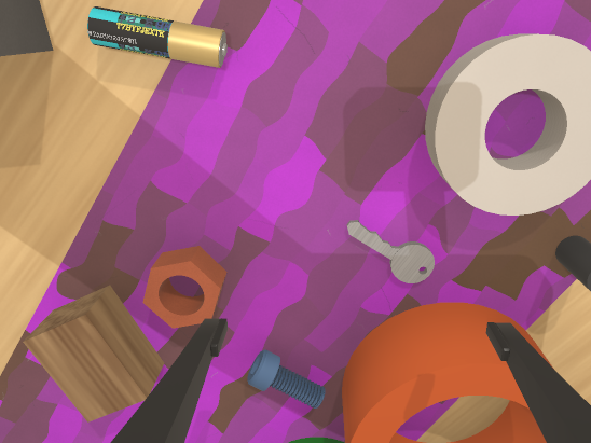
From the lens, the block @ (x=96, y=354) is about 22.3 cm away.
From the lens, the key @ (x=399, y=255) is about 22.4 cm away.
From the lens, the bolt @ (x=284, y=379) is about 24.2 cm away.
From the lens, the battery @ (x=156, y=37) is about 18.4 cm away.
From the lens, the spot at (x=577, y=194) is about 21.4 cm away.
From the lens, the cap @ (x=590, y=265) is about 19.8 cm away.
